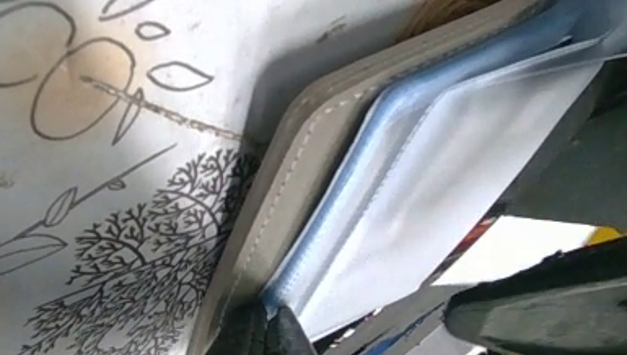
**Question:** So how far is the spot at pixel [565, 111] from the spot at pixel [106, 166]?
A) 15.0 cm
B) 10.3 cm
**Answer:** B

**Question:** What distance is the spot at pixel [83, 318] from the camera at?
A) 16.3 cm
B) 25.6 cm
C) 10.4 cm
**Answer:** C

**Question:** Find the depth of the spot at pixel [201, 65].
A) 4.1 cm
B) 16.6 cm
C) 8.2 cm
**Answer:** C

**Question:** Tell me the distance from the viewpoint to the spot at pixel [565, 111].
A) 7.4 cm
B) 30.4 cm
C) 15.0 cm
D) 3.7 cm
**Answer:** C

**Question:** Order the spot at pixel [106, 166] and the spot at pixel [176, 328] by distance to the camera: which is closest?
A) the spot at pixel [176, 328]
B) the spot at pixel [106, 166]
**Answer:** B

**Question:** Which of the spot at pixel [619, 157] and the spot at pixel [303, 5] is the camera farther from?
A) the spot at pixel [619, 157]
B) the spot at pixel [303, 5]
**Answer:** A

